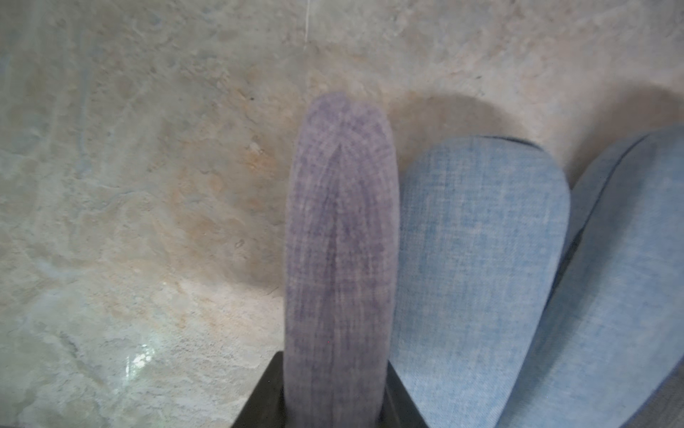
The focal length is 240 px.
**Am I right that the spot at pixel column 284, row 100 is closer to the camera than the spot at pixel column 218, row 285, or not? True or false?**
True.

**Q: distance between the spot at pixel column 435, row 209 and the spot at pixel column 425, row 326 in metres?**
0.046 meters

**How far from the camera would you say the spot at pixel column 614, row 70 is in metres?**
Close to 0.096 meters.

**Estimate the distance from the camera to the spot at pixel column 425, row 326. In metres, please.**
The depth is 0.100 meters.

